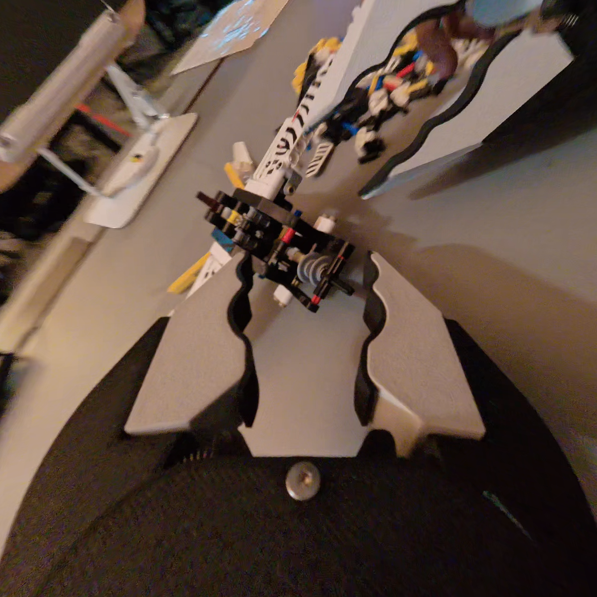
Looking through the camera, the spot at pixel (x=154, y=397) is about 71mm away.
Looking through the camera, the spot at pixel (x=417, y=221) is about 186mm away.
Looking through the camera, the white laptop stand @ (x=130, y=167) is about 474mm away.
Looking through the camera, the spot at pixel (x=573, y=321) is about 126mm away.
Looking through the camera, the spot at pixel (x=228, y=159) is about 349mm away.
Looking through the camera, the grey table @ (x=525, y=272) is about 143mm away.
